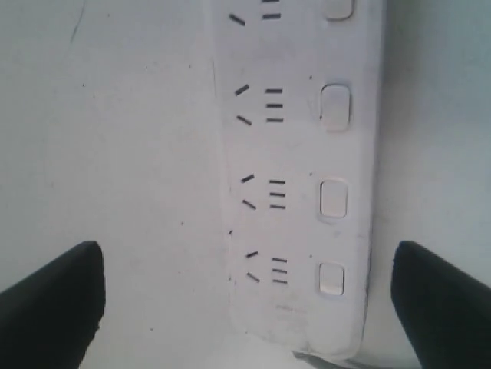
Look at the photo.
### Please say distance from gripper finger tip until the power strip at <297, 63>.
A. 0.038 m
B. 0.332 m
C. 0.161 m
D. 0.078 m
D

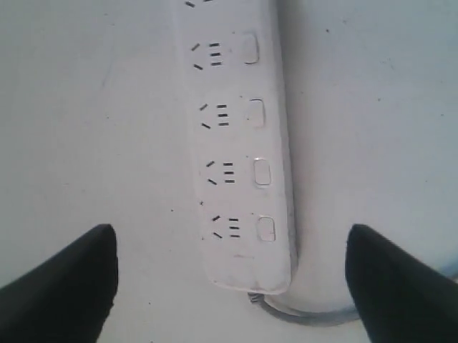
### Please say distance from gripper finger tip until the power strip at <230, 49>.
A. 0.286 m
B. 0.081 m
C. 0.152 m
C

